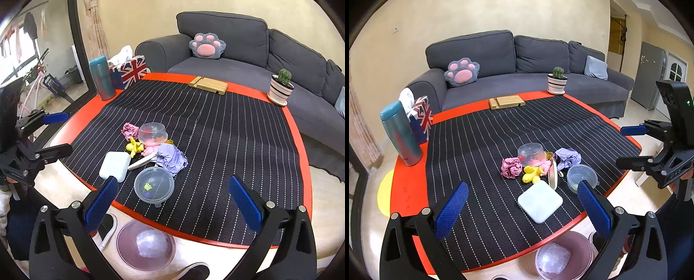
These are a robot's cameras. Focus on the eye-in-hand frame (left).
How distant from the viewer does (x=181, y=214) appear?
0.176 metres

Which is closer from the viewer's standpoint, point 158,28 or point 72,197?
point 72,197

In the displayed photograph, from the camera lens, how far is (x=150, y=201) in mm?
169

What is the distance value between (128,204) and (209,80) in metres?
0.459

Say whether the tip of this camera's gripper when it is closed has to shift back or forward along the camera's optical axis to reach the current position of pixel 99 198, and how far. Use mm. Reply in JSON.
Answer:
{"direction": "back", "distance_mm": 55}

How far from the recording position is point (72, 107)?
46.50 inches

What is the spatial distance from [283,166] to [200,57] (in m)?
0.938

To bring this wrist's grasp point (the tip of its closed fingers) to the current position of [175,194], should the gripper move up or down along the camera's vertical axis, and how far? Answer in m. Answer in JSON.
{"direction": "down", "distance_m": 0.051}

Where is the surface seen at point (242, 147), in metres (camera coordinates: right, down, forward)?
(0.146, 0.016, 0.249)

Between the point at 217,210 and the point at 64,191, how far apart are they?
1.009m

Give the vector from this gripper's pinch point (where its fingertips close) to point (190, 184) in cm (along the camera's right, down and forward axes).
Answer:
(3.0, 3.8, 7.9)

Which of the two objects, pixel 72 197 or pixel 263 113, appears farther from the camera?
pixel 72 197

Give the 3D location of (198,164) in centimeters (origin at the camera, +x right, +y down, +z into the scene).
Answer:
(4.7, 4.6, 23.2)

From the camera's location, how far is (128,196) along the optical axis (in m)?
0.198

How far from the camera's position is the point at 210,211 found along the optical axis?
0.570 ft

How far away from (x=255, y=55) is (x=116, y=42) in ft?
4.439

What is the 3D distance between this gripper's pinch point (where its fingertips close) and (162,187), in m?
0.067

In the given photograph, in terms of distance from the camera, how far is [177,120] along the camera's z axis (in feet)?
1.000

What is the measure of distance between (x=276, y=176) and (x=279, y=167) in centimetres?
2.5

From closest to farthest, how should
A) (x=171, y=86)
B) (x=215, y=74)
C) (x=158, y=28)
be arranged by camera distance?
(x=171, y=86), (x=215, y=74), (x=158, y=28)

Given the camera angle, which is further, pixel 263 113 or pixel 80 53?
pixel 80 53

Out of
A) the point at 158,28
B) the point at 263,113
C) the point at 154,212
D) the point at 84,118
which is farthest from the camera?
the point at 158,28

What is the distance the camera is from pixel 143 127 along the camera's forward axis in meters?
0.257

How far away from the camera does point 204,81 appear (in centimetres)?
43.3

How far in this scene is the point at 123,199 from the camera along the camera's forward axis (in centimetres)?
19.2

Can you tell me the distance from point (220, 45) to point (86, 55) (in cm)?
141.9

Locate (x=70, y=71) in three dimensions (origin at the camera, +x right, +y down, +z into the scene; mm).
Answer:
(-2049, -1370, 1800)
